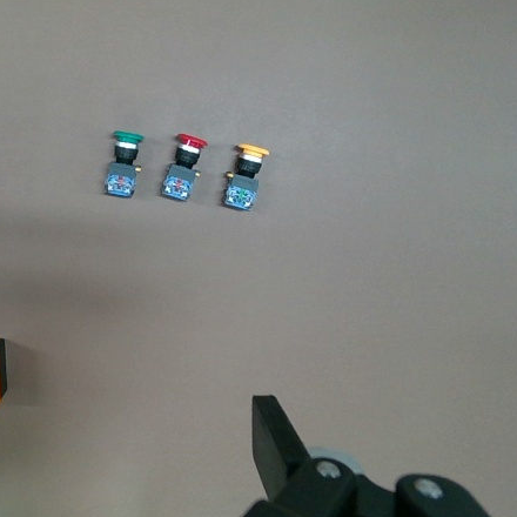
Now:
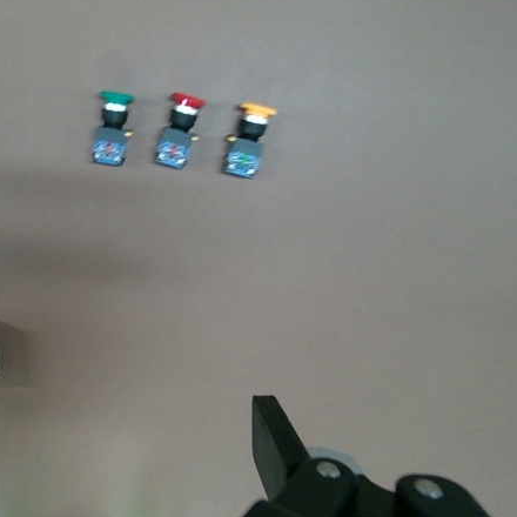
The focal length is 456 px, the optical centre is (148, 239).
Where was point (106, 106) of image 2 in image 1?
[118, 144]
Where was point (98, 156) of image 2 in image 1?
[110, 188]
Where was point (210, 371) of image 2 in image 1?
[209, 391]
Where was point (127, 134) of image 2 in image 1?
[137, 169]
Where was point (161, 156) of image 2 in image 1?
[167, 190]
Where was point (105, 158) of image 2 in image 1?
[116, 190]
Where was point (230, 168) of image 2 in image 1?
[229, 201]
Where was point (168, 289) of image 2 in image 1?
[171, 312]
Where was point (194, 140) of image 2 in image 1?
[197, 175]
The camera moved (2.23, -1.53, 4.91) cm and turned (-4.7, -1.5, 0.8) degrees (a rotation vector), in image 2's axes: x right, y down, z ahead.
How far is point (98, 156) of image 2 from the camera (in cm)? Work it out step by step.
Same point in image 1: (110, 188)
Lens distortion: small
Without the rotation = (110, 188) rotated by (4.7, 1.5, -0.8) degrees = (121, 150)
Parallax in x = 121 - 98 = 23 px
Pixels from centre = 121 - 148 = -27 px
Depth = (focal length * move right - pixels from centre * move ahead) / parallax = (456 * 2.23 - (-27) * 4.91) / 23 = (1016.88 - (-132.57)) / 23 = 1149.45 / 23 = 50.0 cm
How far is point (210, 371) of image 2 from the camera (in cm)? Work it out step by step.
Same point in image 1: (209, 391)
Lens distortion: small
Without the rotation = (209, 391) rotated by (4.7, 1.5, -0.8) degrees = (221, 350)
Parallax in y = 350 - 371 = -21 px
Pixels from centre = 350 - 239 = 111 px
Depth = (focal length * move down - pixels from centre * move ahead) / parallax = (456 * (-1.53) - 111 * 4.91) / (-21) = (-697.68 - 545.01) / (-21) = -1242.69 / (-21) = 59.2 cm
